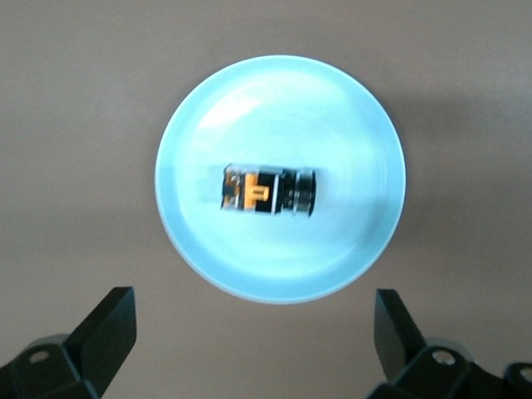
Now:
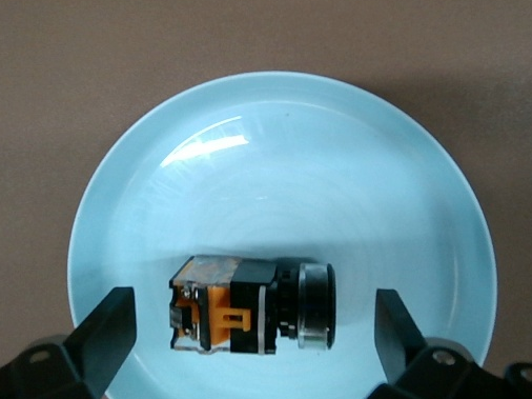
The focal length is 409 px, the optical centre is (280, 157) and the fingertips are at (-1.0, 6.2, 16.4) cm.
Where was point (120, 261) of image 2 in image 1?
[186, 164]
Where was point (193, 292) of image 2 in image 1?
[237, 176]
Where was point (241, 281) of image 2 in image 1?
[264, 171]
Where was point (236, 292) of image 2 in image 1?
[261, 178]
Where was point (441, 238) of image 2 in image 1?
[378, 163]
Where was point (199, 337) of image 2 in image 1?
[237, 203]
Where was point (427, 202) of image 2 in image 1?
[372, 142]
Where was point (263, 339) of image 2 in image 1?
[274, 205]
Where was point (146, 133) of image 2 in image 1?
[210, 86]
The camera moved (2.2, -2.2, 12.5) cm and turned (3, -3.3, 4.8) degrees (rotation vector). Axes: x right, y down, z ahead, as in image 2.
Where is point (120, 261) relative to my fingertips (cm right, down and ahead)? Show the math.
In image 1: (186, 164)
Lens distortion: small
Corrected for the turn = (186, 164) rotated by (-3, 3.3, -4.8) degrees = (212, 192)
Disparity in x = 212 - 120 = 92 px
Pixels from centre = 212 - 280 = -68 px
Depth = (focal length * move right - pixels from centre * move ahead) / disparity = (409 * 2.2 - (-68) * 12.5) / 92 = (899.8 - (-850)) / 92 = 1749.8 / 92 = 19.0 cm
Right of the camera = (x - centre x) * depth / focal length = (120 - 280) * 19.0 / 409 = -7.4 cm
Down from the camera = (y - centre y) * depth / focal length = (261 - 157) * 19.0 / 409 = 4.8 cm
From the fingertips = (right, down, depth) - fingertips = (-7.4, 4.8, 19.0) - (-1.0, 6.2, 16.4) = (-6.4, -1.4, 2.6) cm
Would closing now pinch that exact spot? no
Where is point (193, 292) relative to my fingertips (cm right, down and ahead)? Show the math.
In image 1: (237, 176)
Lens distortion: small
Corrected for the turn = (237, 176) rotated by (-3, 3.3, -4.8) degrees = (263, 200)
Disparity in y = 200 - 292 = -92 px
Pixels from centre = 200 - 157 = 43 px
Depth = (focal length * move down - pixels from centre * move ahead) / disparity = (409 * (-2.2) - 43 * 12.5) / (-92) = (-899.8 - 537.5) / (-92) = -1437.3 / (-92) = 15.6 cm
Right of the camera = (x - centre x) * depth / focal length = (193 - 280) * 15.6 / 409 = -3.3 cm
Down from the camera = (y - centre y) * depth / focal length = (292 - 157) * 15.6 / 409 = 5.1 cm
From the fingertips = (right, down, depth) - fingertips = (-3.3, 5.1, 15.6) - (-1.0, 6.2, 16.4) = (-2.3, -1.1, -0.8) cm
Would closing now pinch that exact spot? maybe
